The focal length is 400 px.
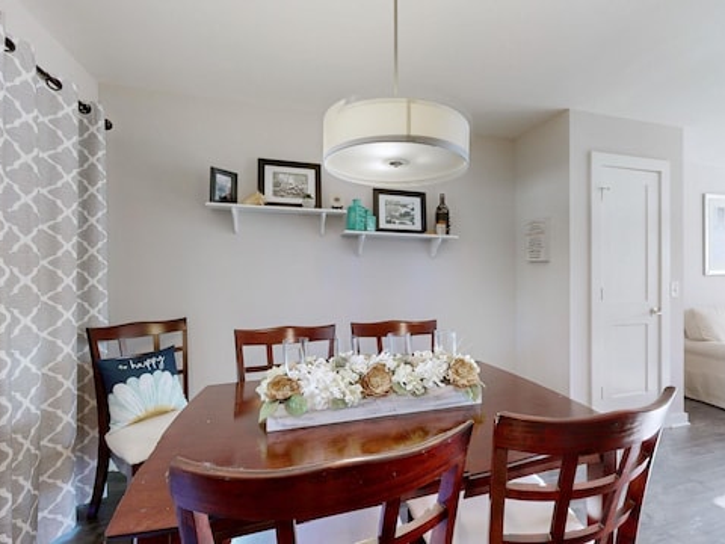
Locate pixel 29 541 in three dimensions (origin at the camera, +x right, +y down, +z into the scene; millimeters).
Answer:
(-1322, 1082, 1741)

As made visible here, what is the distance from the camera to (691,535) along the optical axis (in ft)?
5.62

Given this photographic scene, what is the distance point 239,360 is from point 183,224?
4.10 feet

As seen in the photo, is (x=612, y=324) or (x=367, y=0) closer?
(x=367, y=0)

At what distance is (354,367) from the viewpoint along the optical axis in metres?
1.45

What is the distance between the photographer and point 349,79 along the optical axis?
97.9 inches

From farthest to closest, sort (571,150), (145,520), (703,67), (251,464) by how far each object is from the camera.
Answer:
(571,150) > (703,67) > (251,464) > (145,520)

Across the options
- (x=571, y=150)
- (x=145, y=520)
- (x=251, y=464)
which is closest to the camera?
(x=145, y=520)

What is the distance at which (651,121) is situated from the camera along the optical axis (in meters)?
2.90

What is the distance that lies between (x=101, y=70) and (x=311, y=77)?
4.01 ft

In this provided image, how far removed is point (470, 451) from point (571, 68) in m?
2.23

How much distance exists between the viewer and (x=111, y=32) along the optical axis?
6.98ft

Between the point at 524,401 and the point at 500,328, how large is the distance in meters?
1.92

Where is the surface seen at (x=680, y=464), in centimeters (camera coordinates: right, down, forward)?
(204, 123, 237)

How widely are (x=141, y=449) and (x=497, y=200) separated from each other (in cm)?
296

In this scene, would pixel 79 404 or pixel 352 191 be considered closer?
pixel 79 404

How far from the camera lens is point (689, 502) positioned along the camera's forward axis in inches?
77.4

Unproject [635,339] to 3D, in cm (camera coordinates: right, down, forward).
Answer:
(212, 52, 290)

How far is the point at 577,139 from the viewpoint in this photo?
2.77 m

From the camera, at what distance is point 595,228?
9.16 ft

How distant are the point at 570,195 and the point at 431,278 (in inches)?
47.4

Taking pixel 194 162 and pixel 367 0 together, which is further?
pixel 194 162

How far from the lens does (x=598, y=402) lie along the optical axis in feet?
9.17
